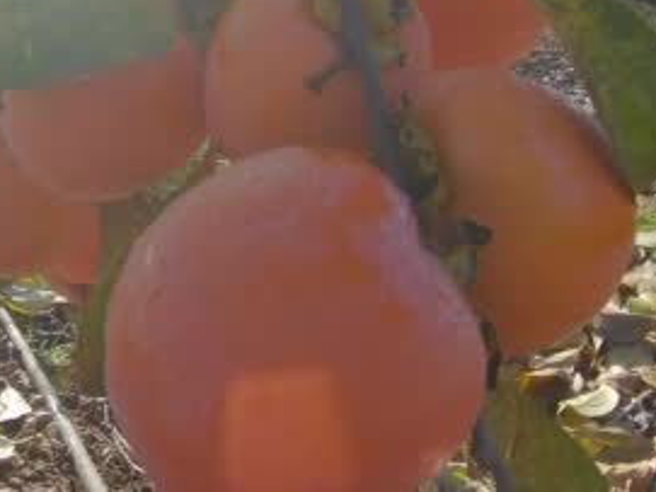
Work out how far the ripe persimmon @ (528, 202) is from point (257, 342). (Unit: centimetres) about 10 centimetres
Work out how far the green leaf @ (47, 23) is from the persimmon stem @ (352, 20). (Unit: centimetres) about 12 centimetres
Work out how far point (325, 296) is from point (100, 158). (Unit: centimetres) about 15 centimetres
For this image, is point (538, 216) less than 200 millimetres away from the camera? no
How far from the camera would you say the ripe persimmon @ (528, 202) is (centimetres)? about 47 centimetres
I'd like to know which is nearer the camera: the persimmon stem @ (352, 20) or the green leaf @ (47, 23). the persimmon stem
